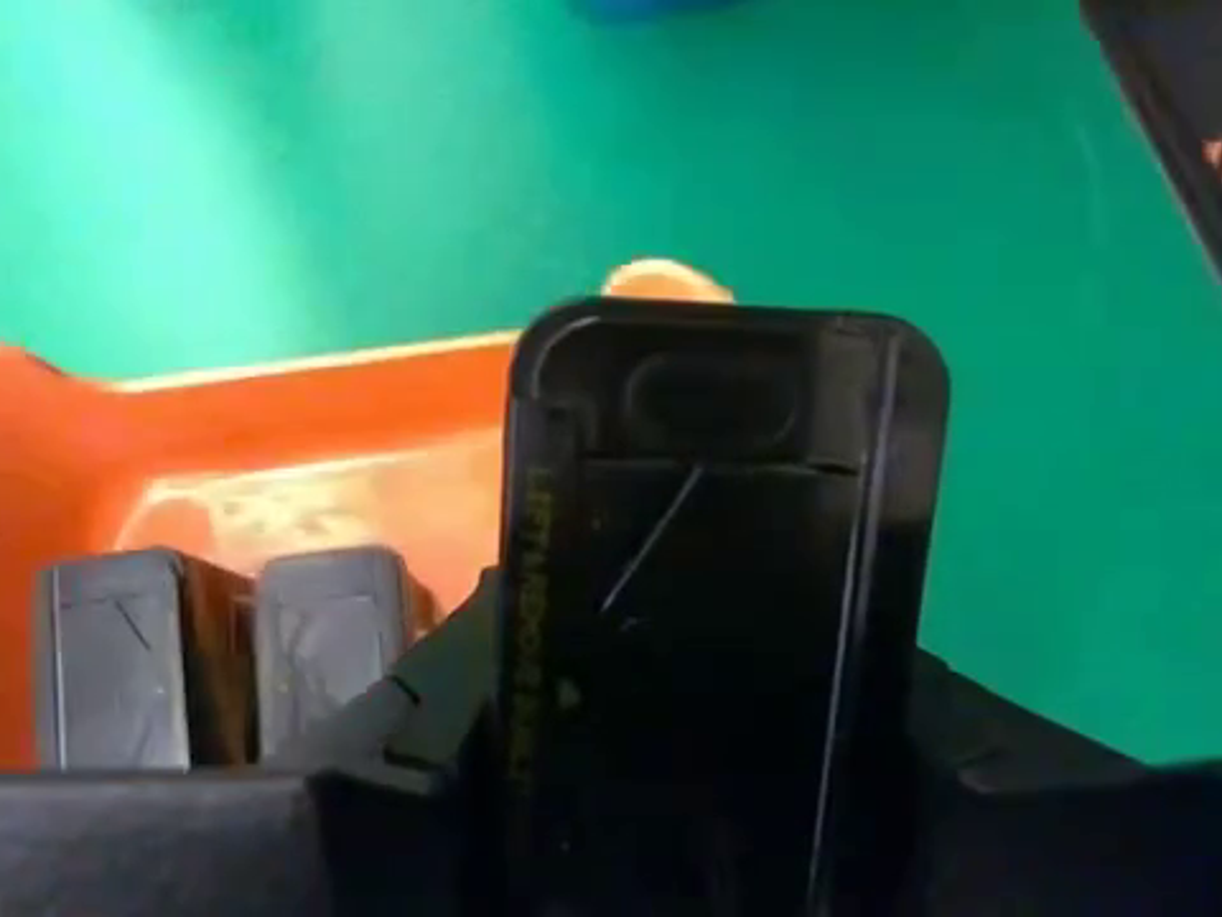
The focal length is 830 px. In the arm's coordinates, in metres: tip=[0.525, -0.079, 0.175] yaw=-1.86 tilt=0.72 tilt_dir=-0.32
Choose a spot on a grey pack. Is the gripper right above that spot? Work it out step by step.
Grey pack: at (716, 587)
Going straight down, the gripper lands at: (633, 610)
Error right in the picture ≈ 0.002 m
Error up in the picture ≈ -0.007 m, ignoring height (the point only appears above the landing spot because of the viewpoint)
Picture right, in the arm's axes = (cos(yaw), sin(yaw)) = (cos(-1.86), sin(-1.86)) = (-0.285, -0.958)
Picture up, in the arm's axes = (-sin(yaw), cos(yaw)) = (0.958, -0.285)
Move = error right × picture right + error up × picture up = 0.002 × (-0.285, -0.958) + (-0.007) × (0.958, -0.285) = (-0.007, 0.000) m
Target = tip + move = (0.525, -0.079) + (-0.007, 0.000) = (0.518, -0.079) m
Distance to move = √((-0.007)² + 0.000²) = 0.007 m
Lined up (within 0.02 m)? 0.007 < 0.02, so yes
